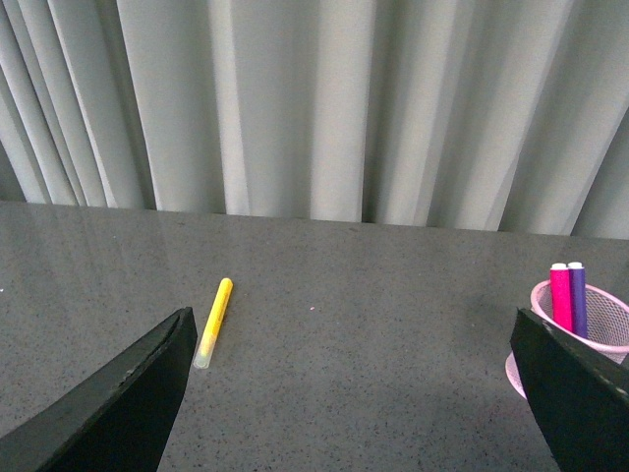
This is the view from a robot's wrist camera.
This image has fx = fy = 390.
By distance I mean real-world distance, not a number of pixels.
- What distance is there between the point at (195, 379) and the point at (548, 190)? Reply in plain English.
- My estimate is 24 in.
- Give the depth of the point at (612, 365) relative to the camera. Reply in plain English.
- It's 3 in away.
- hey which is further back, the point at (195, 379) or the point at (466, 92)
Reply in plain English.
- The more distant is the point at (466, 92).
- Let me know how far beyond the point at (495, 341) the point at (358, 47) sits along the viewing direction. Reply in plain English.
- I'd say 3 in.
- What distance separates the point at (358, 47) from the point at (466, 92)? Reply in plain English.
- Around 7 in.
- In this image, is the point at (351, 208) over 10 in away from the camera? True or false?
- true
